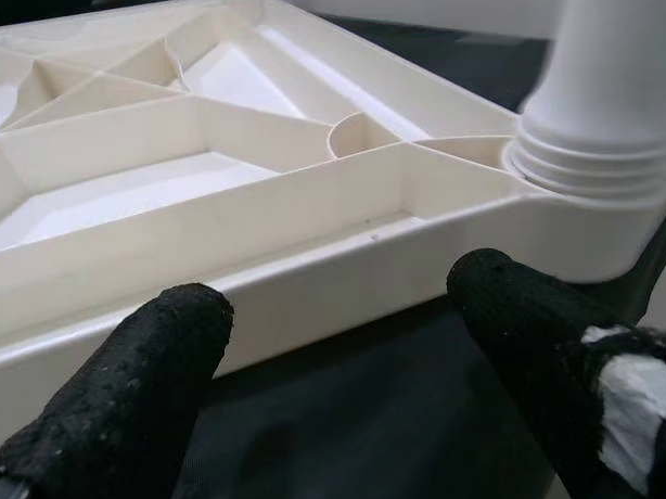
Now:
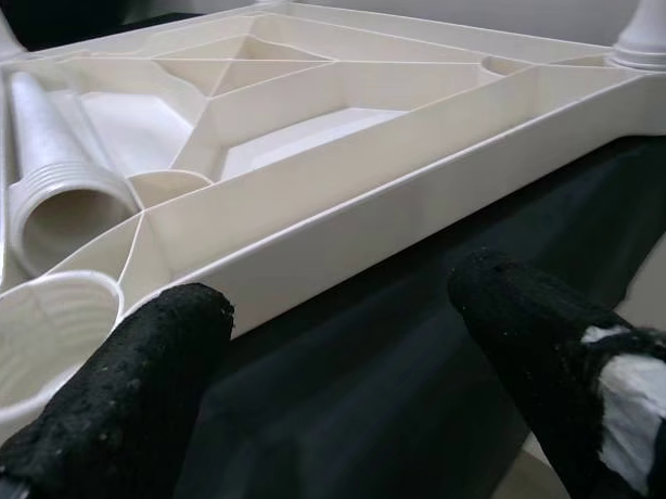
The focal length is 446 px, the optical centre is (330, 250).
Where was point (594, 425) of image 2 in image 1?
on the gripper
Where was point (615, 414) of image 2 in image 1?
on the gripper
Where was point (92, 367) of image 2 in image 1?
on the gripper
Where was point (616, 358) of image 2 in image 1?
on the gripper
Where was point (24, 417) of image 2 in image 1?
out of view
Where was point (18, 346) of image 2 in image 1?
out of view
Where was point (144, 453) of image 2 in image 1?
on the gripper
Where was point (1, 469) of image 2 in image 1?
on the gripper
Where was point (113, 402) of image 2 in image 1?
on the gripper
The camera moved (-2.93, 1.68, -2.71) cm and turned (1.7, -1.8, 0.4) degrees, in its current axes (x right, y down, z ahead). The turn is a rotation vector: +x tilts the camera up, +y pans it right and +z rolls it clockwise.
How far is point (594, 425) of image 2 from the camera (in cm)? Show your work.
Same point in image 1: it moves with the camera, so can't triangulate
Depth ≈ 6.0 cm
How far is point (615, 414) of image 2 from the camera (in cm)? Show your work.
Same point in image 1: it moves with the camera, so can't triangulate
Depth ≈ 5.7 cm
